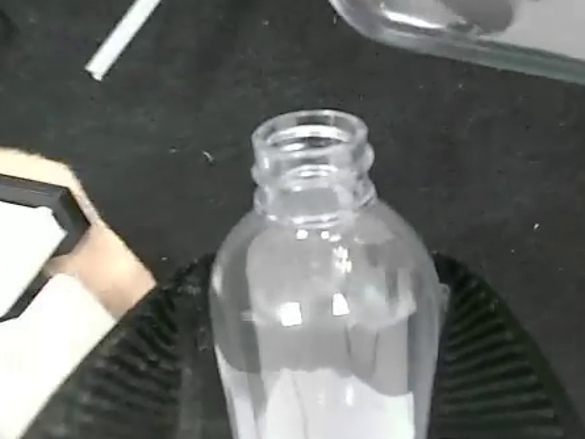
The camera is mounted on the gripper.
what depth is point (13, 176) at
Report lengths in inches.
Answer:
It's roughly 6.3 in from the lens.
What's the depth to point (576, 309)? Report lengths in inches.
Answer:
6.3 in.
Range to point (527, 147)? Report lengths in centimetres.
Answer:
Somewhere near 14.0 cm.
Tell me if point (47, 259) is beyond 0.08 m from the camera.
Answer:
Yes
